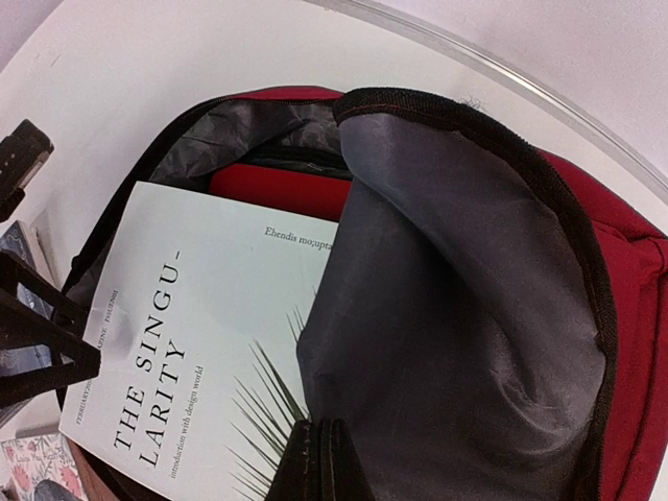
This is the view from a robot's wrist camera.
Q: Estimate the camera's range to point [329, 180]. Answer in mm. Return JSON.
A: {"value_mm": 220}
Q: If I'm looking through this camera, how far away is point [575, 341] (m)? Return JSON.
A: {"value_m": 0.135}
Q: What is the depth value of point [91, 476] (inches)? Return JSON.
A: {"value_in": 7.5}
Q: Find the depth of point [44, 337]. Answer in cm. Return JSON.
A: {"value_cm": 13.4}
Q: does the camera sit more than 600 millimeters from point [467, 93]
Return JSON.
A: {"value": false}
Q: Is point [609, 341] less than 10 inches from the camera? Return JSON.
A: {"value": true}
